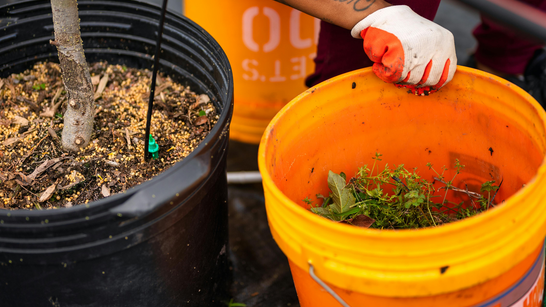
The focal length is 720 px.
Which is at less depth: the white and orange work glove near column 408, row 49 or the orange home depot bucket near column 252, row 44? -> the white and orange work glove
